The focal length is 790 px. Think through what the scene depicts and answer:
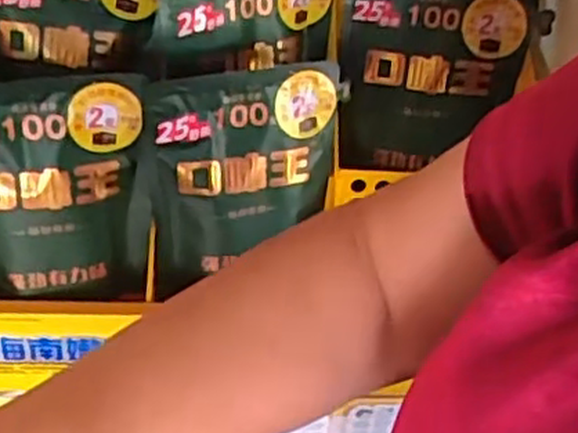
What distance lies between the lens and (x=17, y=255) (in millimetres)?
610

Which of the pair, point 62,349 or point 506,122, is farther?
point 62,349

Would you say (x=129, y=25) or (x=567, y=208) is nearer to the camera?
(x=567, y=208)

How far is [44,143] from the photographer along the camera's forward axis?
0.579 metres

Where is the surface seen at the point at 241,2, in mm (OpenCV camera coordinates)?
(-38, -171, 644)

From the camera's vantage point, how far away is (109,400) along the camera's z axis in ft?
0.971

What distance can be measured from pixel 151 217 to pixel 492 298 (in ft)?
1.404

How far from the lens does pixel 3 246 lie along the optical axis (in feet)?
1.984

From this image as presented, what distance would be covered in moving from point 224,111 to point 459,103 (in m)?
0.219

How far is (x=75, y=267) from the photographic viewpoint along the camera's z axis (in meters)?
0.634

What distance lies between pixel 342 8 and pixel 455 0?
0.095 meters

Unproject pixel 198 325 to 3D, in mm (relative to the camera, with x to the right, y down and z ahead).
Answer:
(-36, 43, 313)

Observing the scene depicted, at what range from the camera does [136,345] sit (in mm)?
310

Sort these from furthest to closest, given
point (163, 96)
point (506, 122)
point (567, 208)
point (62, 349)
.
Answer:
point (62, 349), point (163, 96), point (506, 122), point (567, 208)

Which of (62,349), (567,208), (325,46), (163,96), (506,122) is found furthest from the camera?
(325,46)

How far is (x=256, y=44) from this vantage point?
66.8 cm

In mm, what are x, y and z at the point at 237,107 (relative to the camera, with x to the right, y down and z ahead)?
(-39, -83, 609)

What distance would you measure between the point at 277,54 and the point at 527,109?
42.8 centimetres

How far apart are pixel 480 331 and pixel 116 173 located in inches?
16.40

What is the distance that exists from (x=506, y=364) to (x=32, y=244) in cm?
45.8

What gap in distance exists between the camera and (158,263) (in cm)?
65.9

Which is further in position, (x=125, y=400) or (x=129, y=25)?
(x=129, y=25)

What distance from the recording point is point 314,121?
2.111ft
